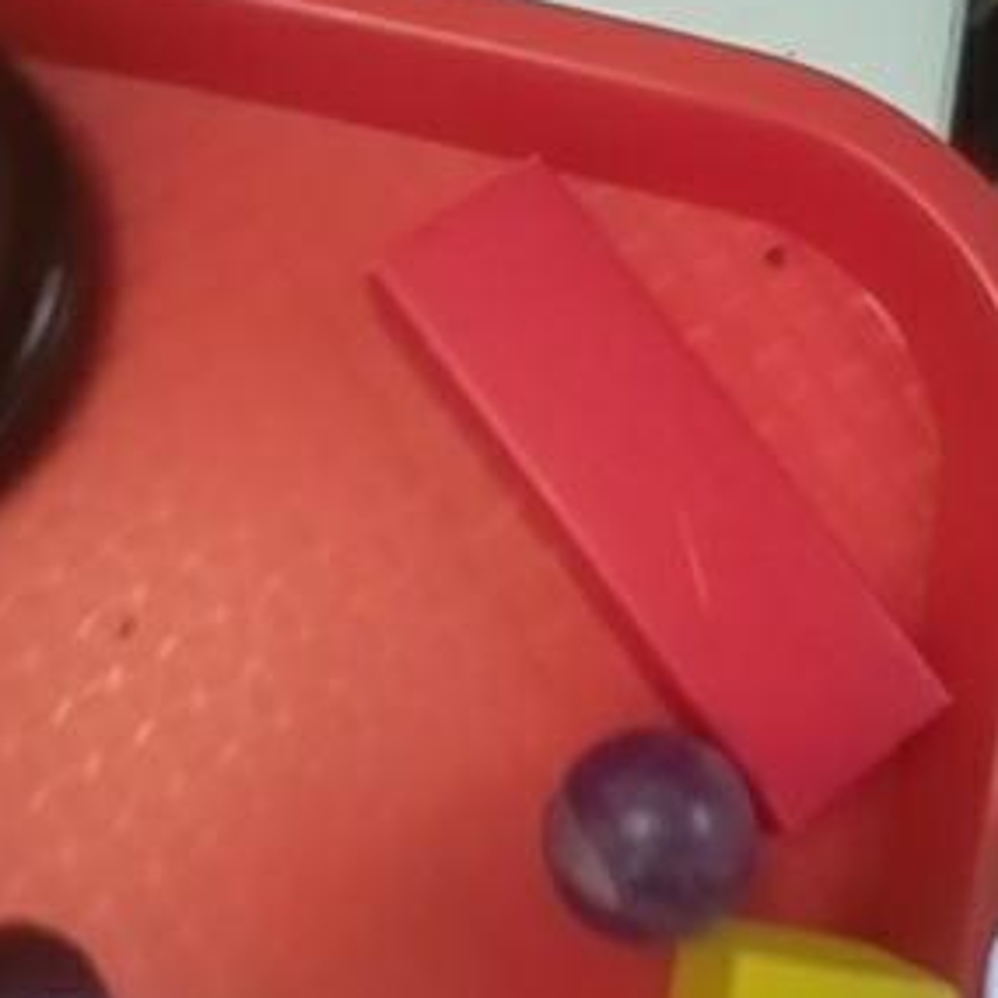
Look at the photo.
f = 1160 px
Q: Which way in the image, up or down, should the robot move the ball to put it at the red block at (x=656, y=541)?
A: Up.
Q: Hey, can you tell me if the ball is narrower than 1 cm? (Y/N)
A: N.
